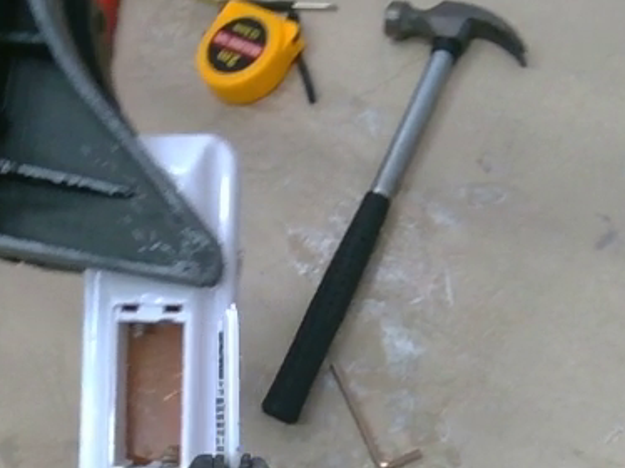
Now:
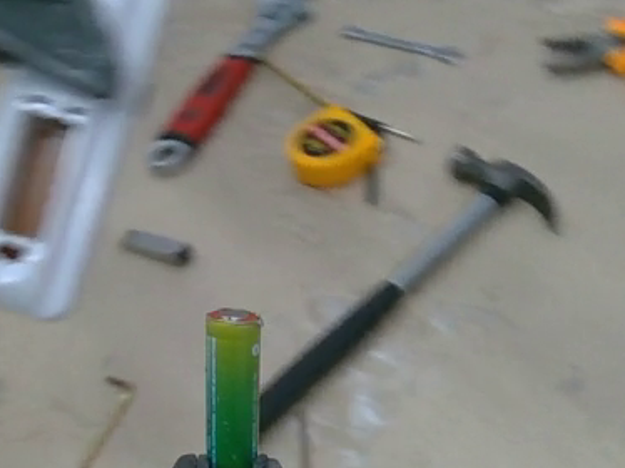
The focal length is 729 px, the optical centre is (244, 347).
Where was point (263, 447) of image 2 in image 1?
[300, 423]
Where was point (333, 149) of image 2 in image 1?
[250, 55]
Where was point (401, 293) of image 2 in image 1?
[388, 198]
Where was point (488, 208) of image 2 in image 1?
[446, 64]
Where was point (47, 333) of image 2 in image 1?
[32, 371]
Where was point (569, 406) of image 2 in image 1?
[612, 263]
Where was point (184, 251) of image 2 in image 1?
hidden
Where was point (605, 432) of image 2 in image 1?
out of view
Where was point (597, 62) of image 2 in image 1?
out of view
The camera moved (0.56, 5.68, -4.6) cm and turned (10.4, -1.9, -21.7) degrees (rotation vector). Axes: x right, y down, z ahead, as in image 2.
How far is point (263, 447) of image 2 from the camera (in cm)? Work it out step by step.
In image 1: (300, 423)
Lens distortion: small
Without the rotation = (300, 423) rotated by (-10.4, 1.9, 21.7) degrees = (268, 579)
Parallax in y = 579 − 447 = 132 px
Pixels from centre = 579 − 347 = 232 px
Depth = (focal length × move down − pixels from centre × move ahead) ÷ parallax = (729 × 5.68 − 232 × (-4.6)) ÷ 132 = (4140.72 − (-1067.2)) ÷ 132 = 5207.92 ÷ 132 = 39.5 cm
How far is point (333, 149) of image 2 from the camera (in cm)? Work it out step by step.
In image 1: (250, 55)
Lens distortion: small
Without the rotation = (250, 55) rotated by (-10.4, 1.9, 21.7) degrees = (351, 222)
Parallax in y = 222 − 149 = 73 px
Pixels from centre = 222 − 347 = -125 px
Depth = (focal length × move down − pixels from centre × move ahead) ÷ parallax = (729 × 5.68 − (-125) × (-4.6)) ÷ 73 = (4140.72 − 575) ÷ 73 = 3565.72 ÷ 73 = 48.8 cm
